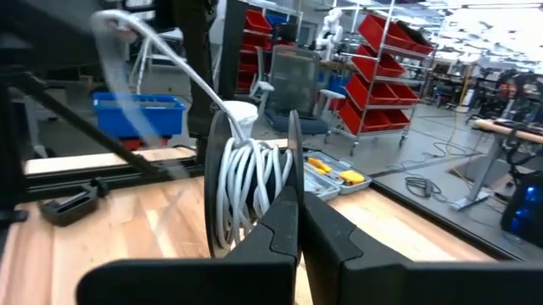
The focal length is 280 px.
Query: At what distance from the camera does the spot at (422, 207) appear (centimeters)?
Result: 63.9 cm.
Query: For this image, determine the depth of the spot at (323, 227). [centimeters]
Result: 7.2 cm.
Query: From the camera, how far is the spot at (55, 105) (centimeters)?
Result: 44.5 cm.
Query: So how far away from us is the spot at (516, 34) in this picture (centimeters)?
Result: 458.3 cm.
